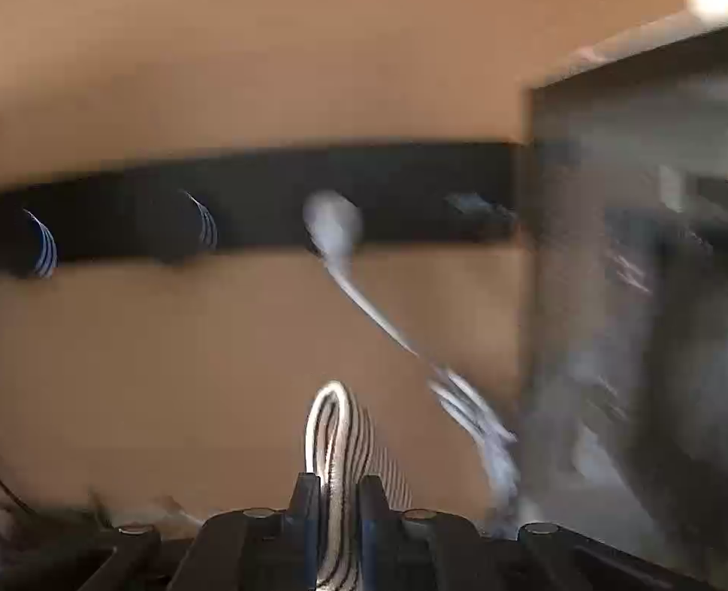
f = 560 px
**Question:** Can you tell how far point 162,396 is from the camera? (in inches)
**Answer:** 18.5

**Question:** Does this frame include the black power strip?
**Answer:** Yes.

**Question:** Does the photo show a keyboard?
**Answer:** No.

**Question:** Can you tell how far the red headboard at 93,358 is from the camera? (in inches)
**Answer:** Not found.

